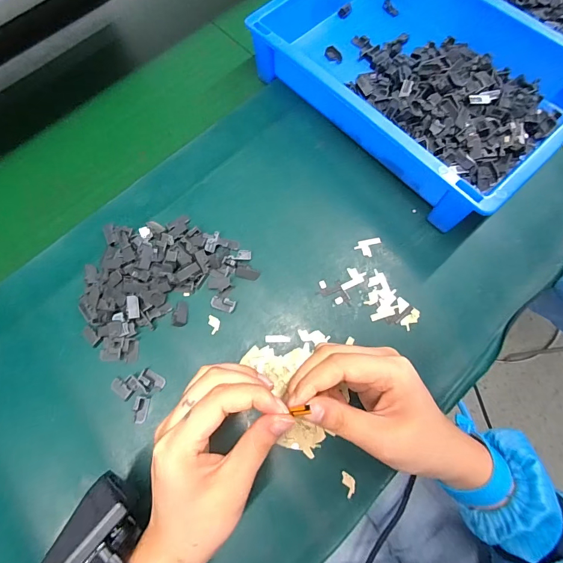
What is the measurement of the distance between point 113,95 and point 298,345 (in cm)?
36.3

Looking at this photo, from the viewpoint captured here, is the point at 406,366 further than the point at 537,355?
No

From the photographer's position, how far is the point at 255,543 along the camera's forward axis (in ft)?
0.980

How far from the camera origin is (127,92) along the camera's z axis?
0.406 metres

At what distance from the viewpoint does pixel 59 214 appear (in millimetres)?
355

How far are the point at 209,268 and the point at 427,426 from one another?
0.213 metres

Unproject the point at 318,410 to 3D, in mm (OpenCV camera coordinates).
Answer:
(23, 82, 247)

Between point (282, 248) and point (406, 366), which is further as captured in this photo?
point (282, 248)

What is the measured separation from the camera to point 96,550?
23.5 cm

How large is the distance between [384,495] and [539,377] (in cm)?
83.6

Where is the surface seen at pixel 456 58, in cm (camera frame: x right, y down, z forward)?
(19.2, -24.6, 37.8)

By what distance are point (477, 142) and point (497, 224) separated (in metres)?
0.083

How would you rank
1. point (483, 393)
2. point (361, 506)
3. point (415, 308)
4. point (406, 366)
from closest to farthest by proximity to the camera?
point (406, 366), point (361, 506), point (415, 308), point (483, 393)

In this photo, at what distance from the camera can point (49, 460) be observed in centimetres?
30.9

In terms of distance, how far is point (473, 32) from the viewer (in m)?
0.387

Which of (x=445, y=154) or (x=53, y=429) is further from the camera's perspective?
(x=445, y=154)

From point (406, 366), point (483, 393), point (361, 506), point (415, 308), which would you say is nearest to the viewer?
point (406, 366)

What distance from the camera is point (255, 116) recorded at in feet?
1.249

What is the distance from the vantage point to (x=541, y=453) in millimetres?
973

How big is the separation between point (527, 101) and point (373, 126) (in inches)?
6.61

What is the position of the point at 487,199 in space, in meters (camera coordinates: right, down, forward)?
(0.166, -0.068, 0.293)

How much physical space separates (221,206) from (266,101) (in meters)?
0.138

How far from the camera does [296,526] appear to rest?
30.1 centimetres
